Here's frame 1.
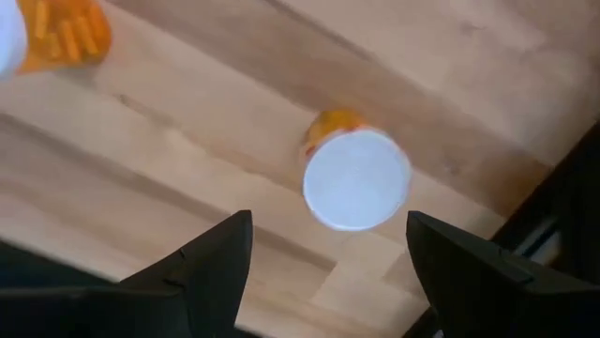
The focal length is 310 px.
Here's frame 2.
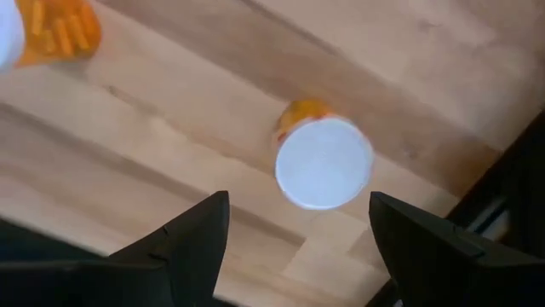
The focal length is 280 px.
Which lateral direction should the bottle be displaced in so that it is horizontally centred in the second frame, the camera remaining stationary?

right

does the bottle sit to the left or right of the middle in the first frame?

left

